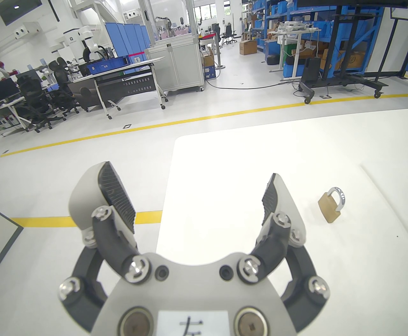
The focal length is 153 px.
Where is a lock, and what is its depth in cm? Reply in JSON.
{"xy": [332, 207], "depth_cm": 24.8}
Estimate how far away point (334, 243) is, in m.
0.236
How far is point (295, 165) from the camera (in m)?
0.359
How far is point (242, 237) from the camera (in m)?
0.270
